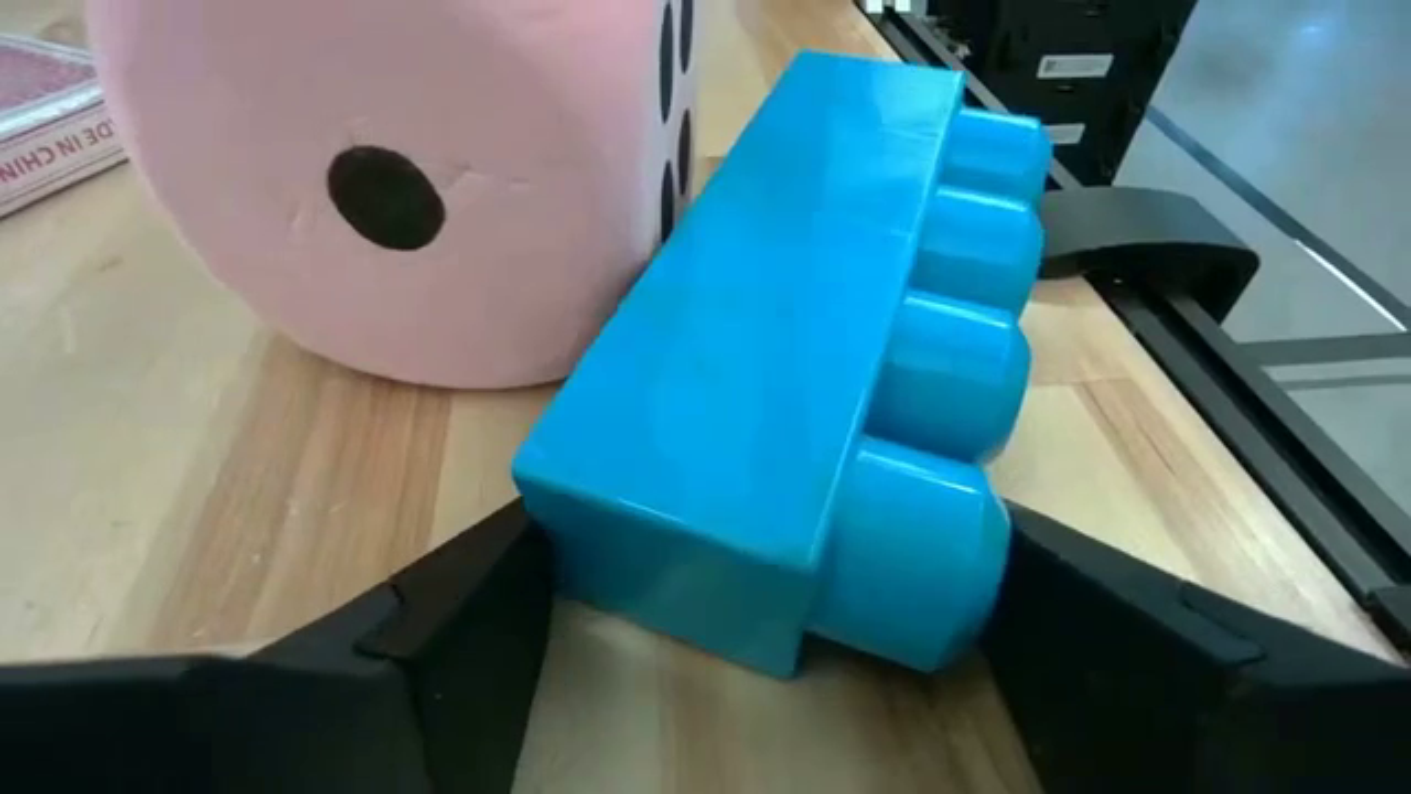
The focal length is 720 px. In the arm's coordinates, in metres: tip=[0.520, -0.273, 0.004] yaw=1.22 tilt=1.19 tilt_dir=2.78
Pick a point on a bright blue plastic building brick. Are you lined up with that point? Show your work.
Bright blue plastic building brick: pixel (783, 384)
Where the gripper would land if lowered vertically: (776, 528)
Error right in the picture ≈ -0.001 m
Error up in the picture ≈ 0.002 m
Picture right, in the arm's axes = (cos(yaw), sin(yaw)) = (cos(1.22), sin(1.22)) = (0.344, 0.939)
Picture up, in the arm's axes = (-sin(yaw), cos(yaw)) = (-0.939, 0.344)
Move = error right × picture right + error up × picture up = -0.001 × (0.344, 0.939) + 0.002 × (-0.939, 0.344) = (-0.002, 0.000) m
Target = tip + move = (0.520, -0.273) + (-0.002, 0.000) = (0.518, -0.273) m
Length of the move = √((-0.002)² + 0.000²) = 0.002 m
Lined up (within 0.02 m)? 0.002 < 0.02, so yes
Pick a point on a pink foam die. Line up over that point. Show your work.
Pink foam die: pixel (408, 186)
Where the gripper would land if lowered vertically: (776, 528)
Error right in the picture ≈ -0.053 m
Error up in the picture ≈ 0.025 m
Picture right, in the arm's axes = (cos(yaw), sin(yaw)) = (cos(1.22), sin(1.22)) = (0.344, 0.939)
Picture up, in the arm's axes = (-sin(yaw), cos(yaw)) = (-0.939, 0.344)
Move = error right × picture right + error up × picture up = -0.053 × (0.344, 0.939) + 0.025 × (-0.939, 0.344) = (-0.042, -0.041) m
Target = tip + move = (0.520, -0.273) + (-0.042, -0.041) = (0.478, -0.314) m
Length of the move = √((-0.042)² + (-0.041)²) = 0.059 m
Lined up before the move (within 0.02 m)? 0.059 ≥ 0.02, so no
